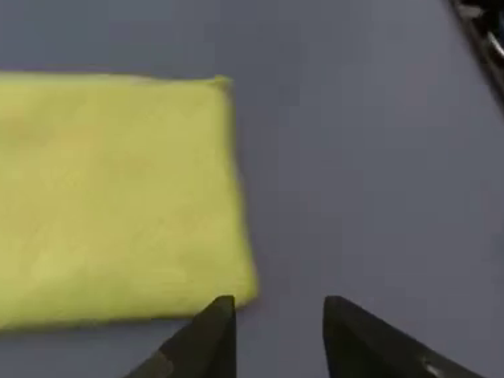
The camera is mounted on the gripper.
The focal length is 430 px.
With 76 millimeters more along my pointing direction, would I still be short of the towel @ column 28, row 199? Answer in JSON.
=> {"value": true}
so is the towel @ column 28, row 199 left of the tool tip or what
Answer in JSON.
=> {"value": true}
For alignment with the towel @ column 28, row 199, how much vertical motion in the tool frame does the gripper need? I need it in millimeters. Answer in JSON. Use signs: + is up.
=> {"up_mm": 3}
